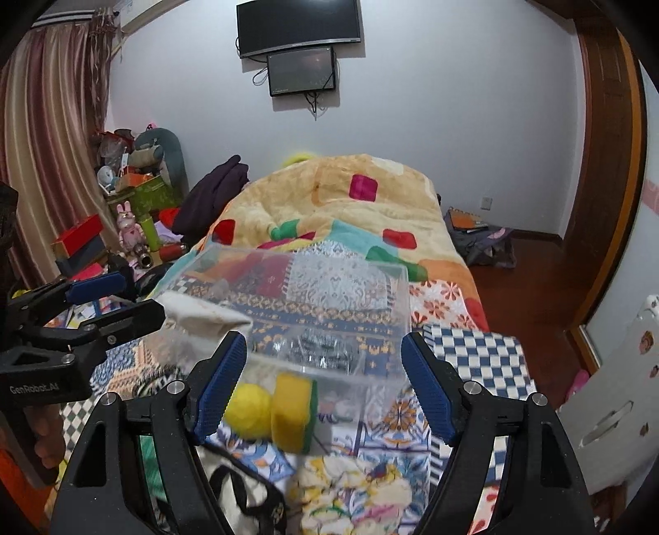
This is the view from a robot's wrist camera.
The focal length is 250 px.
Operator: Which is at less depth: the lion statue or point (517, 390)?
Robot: not visible
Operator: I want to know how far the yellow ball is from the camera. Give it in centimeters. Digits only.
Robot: 16.7
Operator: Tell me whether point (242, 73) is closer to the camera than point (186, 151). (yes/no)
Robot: yes
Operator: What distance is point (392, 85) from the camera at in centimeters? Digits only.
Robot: 115.7
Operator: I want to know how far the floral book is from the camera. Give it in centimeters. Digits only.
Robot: no floral book in this image
